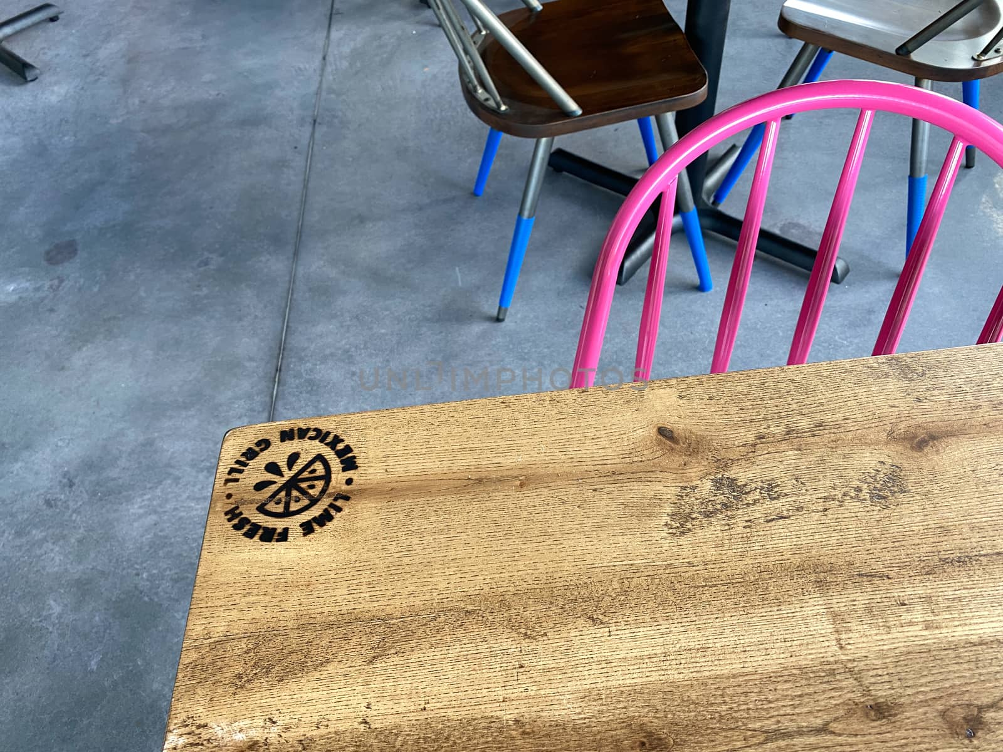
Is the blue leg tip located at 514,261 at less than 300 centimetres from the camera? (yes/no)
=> yes
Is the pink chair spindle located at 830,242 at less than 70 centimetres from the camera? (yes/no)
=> no
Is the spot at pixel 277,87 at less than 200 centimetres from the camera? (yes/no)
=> no
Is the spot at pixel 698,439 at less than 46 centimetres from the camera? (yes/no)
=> no
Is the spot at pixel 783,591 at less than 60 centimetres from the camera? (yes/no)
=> no
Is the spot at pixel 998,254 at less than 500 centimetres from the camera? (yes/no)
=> yes
